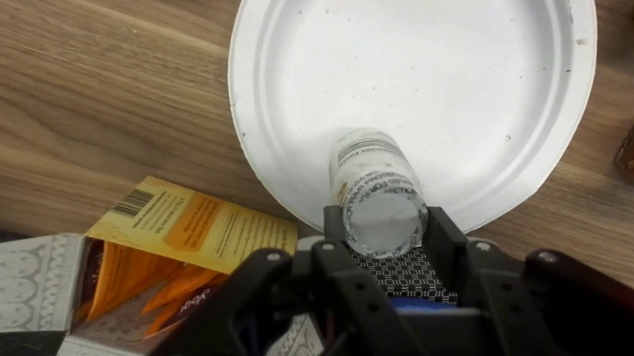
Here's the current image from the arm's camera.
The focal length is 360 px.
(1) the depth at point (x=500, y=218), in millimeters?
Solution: 273
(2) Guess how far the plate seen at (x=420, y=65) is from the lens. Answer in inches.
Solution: 9.1
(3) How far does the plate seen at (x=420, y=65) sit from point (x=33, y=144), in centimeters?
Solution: 25.9
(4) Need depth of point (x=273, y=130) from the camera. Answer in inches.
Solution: 9.2
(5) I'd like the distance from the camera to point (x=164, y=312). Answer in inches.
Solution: 8.7
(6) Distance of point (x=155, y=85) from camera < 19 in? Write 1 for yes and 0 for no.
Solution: 1
